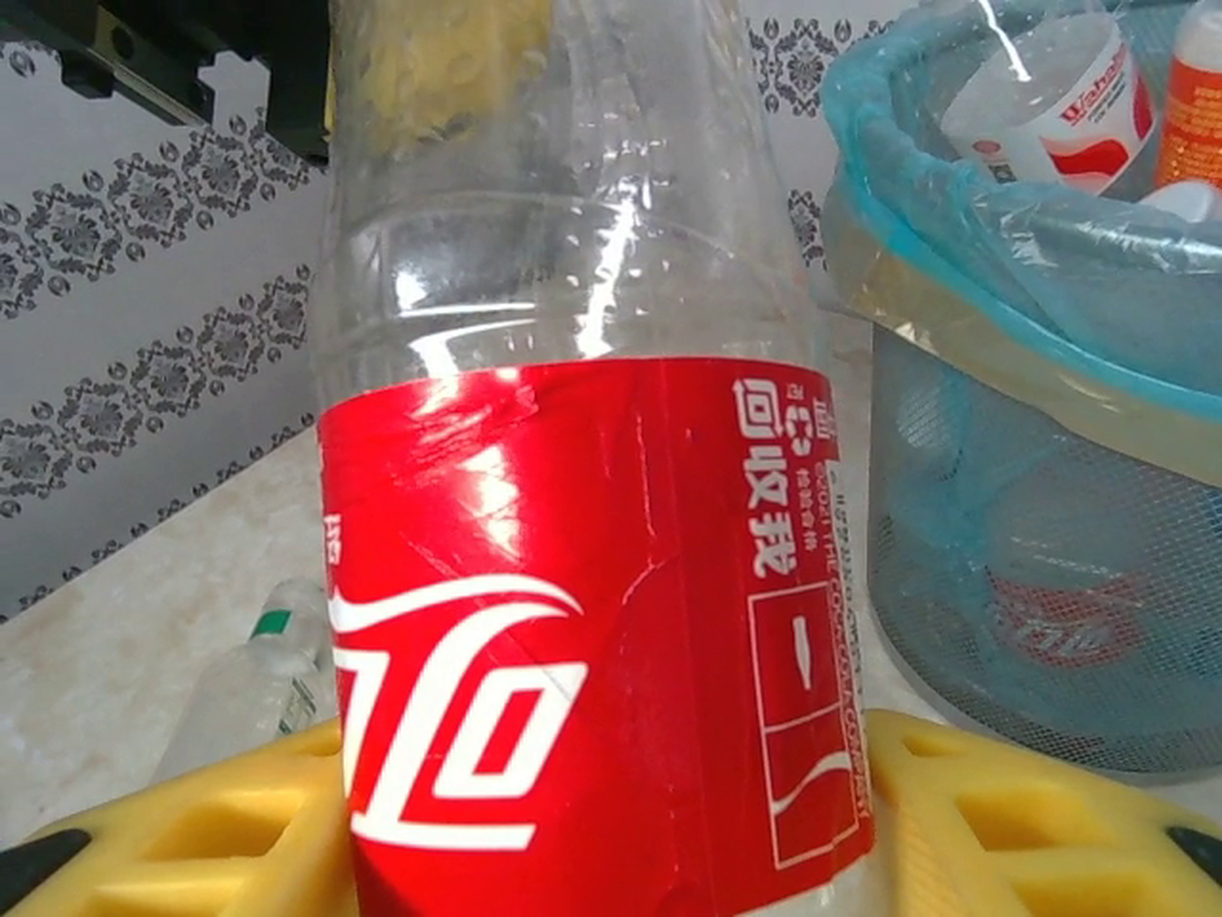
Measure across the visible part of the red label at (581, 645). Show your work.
True size ≈ 4.9 cm
Opposite edges: (340, 667), (844, 622)
Size in the image = √((844 - 340)² + (667 - 622)²) = 506 px
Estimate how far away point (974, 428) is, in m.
0.282
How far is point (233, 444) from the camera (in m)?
0.701
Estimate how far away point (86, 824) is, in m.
0.065
